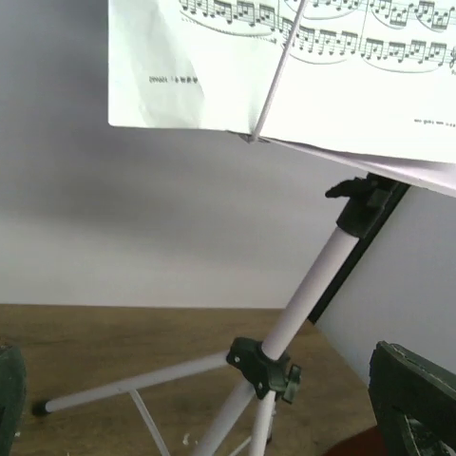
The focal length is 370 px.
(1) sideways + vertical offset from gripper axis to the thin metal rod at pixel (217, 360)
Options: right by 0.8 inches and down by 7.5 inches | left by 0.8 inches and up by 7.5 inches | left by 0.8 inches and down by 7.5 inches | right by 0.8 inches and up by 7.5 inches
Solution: right by 0.8 inches and down by 7.5 inches
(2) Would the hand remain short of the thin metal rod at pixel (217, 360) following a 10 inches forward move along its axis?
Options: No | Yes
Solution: No
